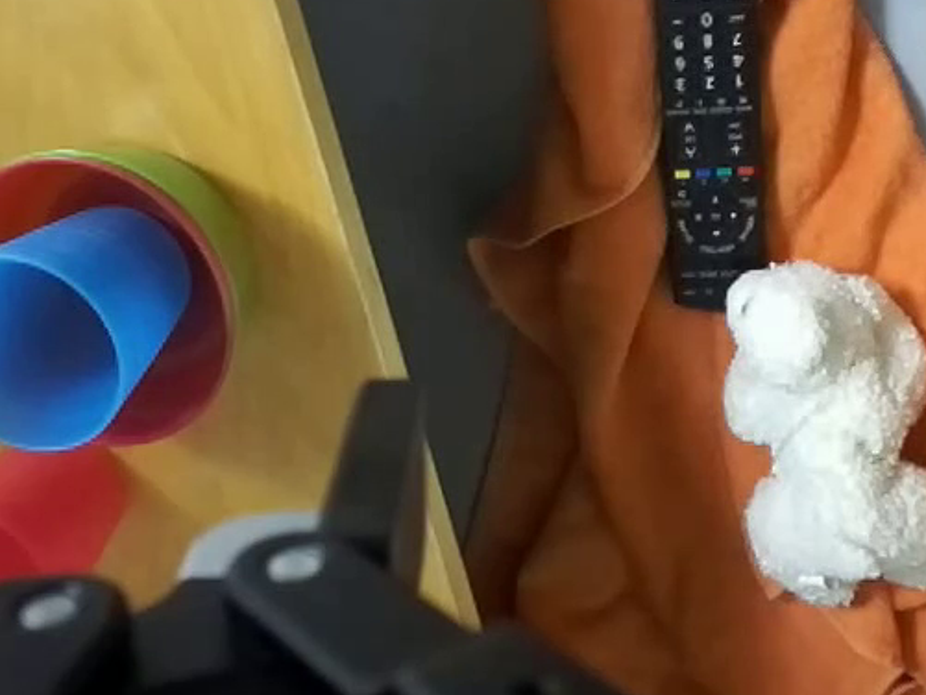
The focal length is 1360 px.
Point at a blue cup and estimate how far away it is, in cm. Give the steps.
Position in the image: (21, 363)
Edges: (24, 236), (105, 429)
Size in pixels = √((105 - 24)² + (429 - 236)²) = 209 px
Physical size ≈ 7.5 cm
Depth = focal length · physical size / size in pixels = 1360 · 7.5 / 209 = 48.8 cm
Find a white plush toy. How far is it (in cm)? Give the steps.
Position in the image: (825, 387)
Edges: (799, 262), (865, 579)
Size in pixels = √((865 - 799)² + (579 - 262)²) = 324 px
Physical size ≈ 15.8 cm
Depth = focal length · physical size / size in pixels = 1360 · 15.8 / 324 = 66.3 cm
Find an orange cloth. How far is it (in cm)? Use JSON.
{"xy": [620, 479], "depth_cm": 77.8}
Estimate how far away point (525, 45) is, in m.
0.728
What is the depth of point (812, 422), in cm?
66.8
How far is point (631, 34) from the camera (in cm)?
67.4
